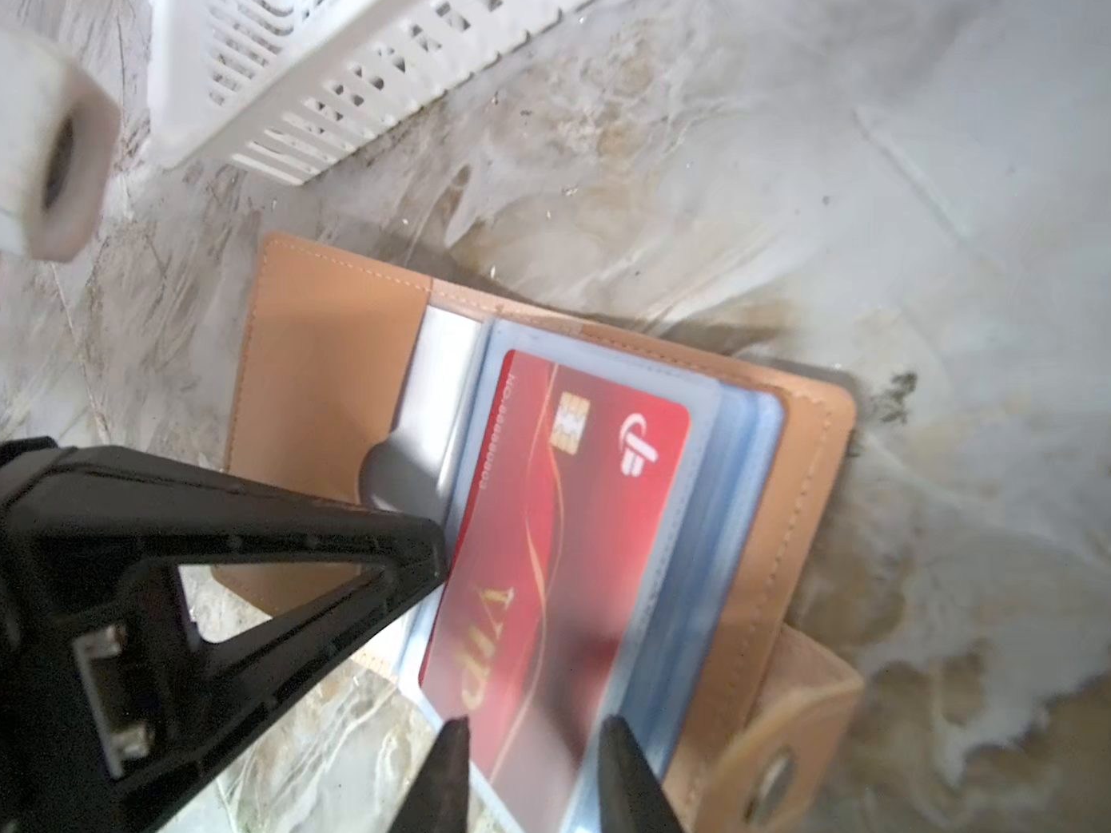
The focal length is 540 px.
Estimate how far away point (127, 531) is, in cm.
9.2
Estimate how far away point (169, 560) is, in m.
0.10
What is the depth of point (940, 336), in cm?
8.9
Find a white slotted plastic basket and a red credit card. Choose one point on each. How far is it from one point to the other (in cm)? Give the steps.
White slotted plastic basket: at (297, 57), depth ≈ 12.6 cm
Red credit card: at (584, 440), depth ≈ 10.7 cm
Difference in the image plane ≈ 10.6 cm
Depth difference = 12.6 − 10.7 = 1.9 cm
Distance = √(difference in the image plane² + depth difference²) = √(10.6² + 1.9²) = 10.8 cm
